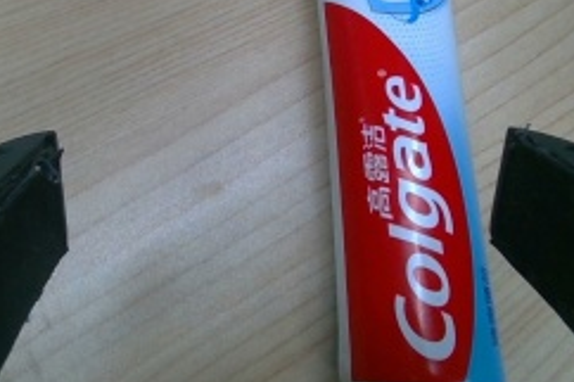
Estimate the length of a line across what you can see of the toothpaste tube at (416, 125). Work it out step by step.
Actual size ≈ 3.6 cm
Opposite edges: (331, 133), (463, 121)
Apparent size = √((463 - 331)² + (133 - 121)²) = 133 px
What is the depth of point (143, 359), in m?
0.14
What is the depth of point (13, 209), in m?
0.08
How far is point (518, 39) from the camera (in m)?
0.18
